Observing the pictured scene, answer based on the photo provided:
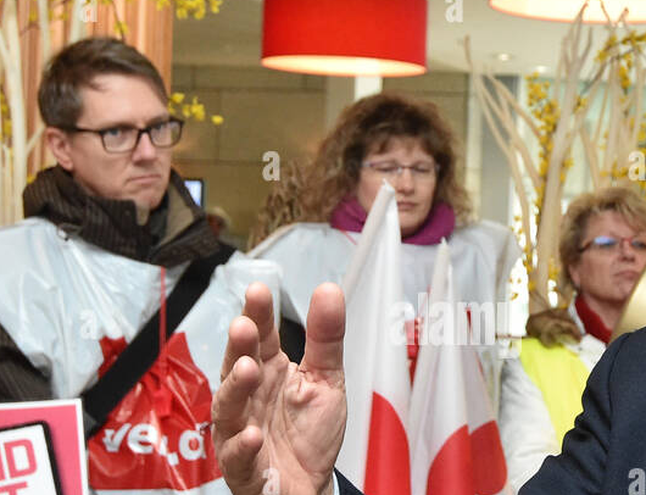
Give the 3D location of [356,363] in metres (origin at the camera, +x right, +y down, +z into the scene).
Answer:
(0.06, 0.21, 2.58)

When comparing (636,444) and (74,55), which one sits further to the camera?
(74,55)

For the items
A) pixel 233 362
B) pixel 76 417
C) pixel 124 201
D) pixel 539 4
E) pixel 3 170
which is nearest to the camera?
pixel 233 362

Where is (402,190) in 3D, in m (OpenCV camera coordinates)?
(0.17, -0.12, 3.10)

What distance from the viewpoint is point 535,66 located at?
15.5 m

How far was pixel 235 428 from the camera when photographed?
101cm

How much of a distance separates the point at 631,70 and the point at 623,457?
11.7 ft

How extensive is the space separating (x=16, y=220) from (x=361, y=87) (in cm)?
1040

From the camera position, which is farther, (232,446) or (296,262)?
(296,262)

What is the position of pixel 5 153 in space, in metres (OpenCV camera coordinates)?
(-0.71, -0.21, 3.36)

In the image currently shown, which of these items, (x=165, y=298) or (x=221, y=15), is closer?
(x=165, y=298)

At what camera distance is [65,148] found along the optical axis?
264cm

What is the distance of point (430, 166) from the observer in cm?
318

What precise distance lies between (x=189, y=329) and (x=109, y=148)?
1.17 feet

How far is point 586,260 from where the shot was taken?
346 cm

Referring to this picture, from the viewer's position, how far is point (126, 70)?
2.66 m

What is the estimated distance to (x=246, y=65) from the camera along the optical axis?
15.9 metres

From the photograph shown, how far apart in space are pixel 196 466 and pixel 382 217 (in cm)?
56

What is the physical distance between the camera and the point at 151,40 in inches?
181

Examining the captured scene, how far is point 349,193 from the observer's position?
10.5 feet

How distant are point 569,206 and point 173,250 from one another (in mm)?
1405

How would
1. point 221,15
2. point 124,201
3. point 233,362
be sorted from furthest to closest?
point 221,15, point 124,201, point 233,362

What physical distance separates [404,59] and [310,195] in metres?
3.69
